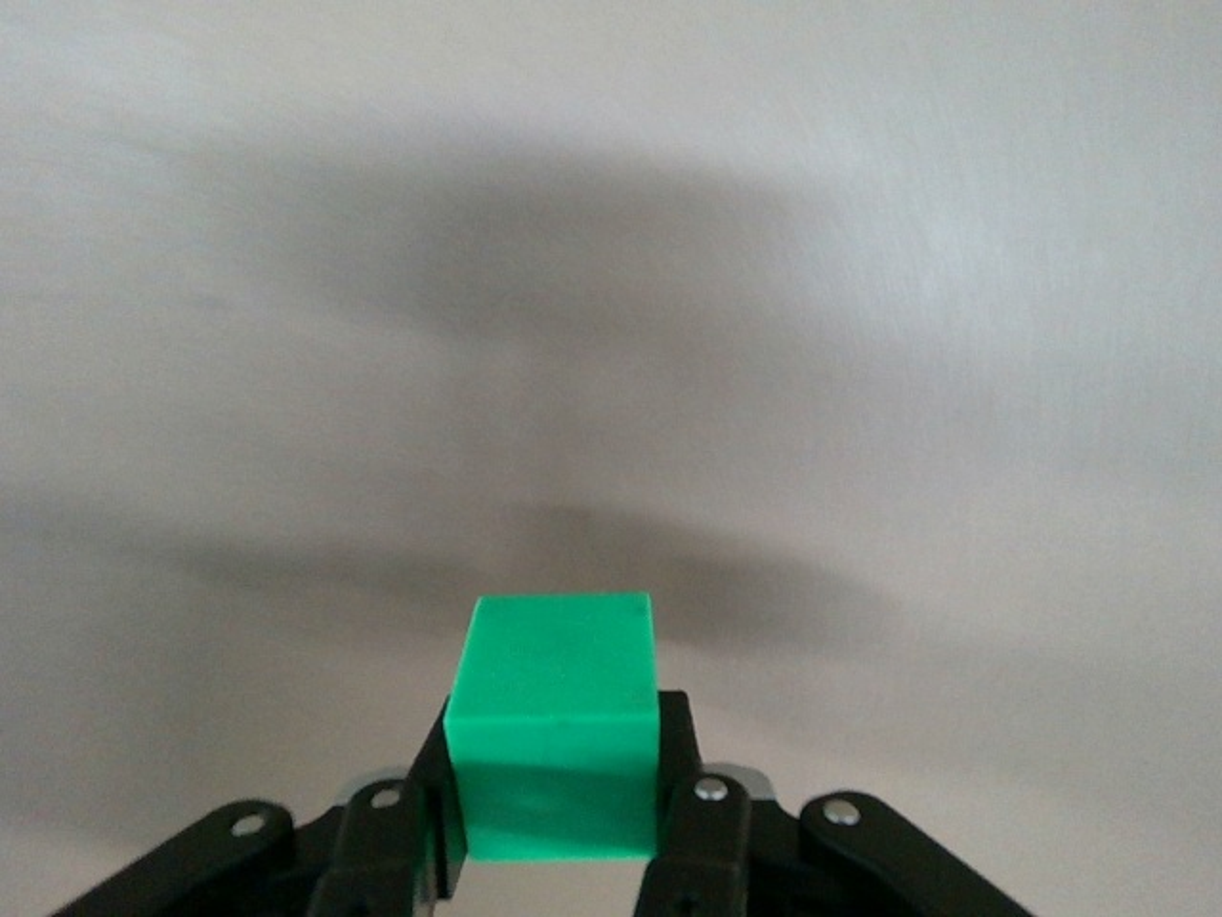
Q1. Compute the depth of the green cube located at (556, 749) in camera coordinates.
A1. 4.9 inches

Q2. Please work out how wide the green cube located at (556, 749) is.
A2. 1.4 inches

